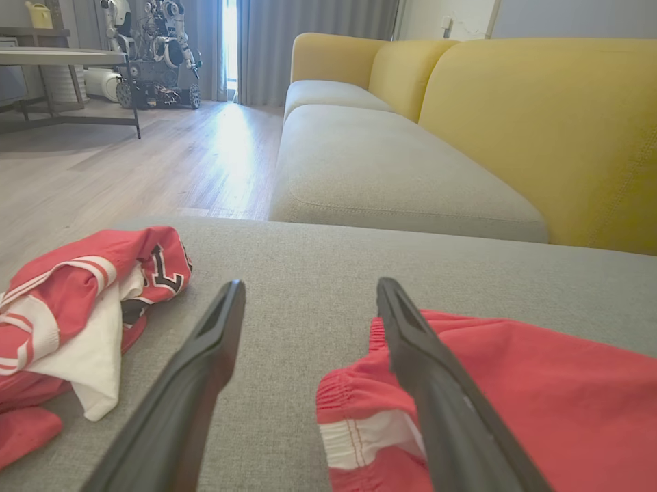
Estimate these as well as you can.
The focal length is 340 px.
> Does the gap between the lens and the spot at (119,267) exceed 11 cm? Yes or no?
Yes
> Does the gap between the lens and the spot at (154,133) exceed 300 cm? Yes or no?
No
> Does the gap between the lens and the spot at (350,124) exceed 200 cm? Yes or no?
No
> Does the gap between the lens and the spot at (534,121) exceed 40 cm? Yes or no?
Yes
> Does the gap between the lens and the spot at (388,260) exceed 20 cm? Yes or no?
Yes
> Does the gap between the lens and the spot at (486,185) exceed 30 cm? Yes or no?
Yes
